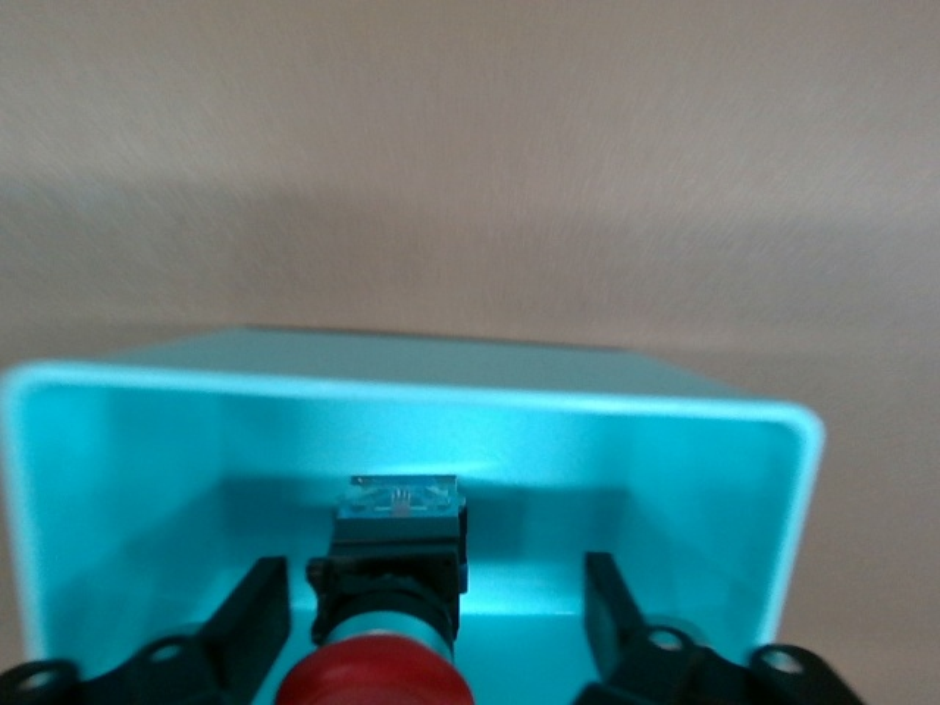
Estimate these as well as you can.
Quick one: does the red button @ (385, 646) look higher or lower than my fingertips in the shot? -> lower
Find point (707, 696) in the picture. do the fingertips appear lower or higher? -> higher
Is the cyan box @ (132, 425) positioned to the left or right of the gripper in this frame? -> left
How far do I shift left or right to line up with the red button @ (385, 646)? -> left 0.6cm
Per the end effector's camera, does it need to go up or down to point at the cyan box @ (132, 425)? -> up
